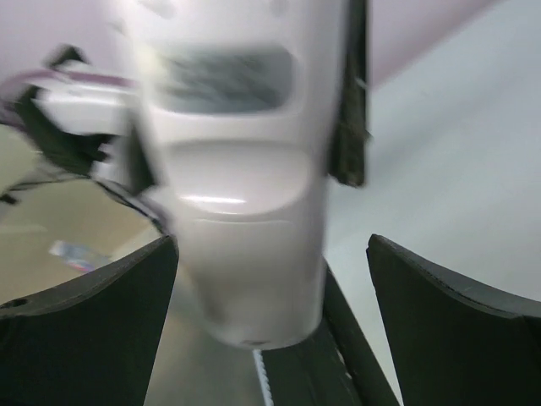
range to the surface at (16,209) (inches)	27.8
the surface at (289,142) depth estimate (inches)	2.6
farther one between the surface at (98,293) and the surface at (112,247)	surface at (112,247)
estimated depth of the surface at (467,138) (inches)	21.1
distance camera to the surface at (454,324) (inches)	3.1
camera range to the surface at (364,369) (inches)	16.9
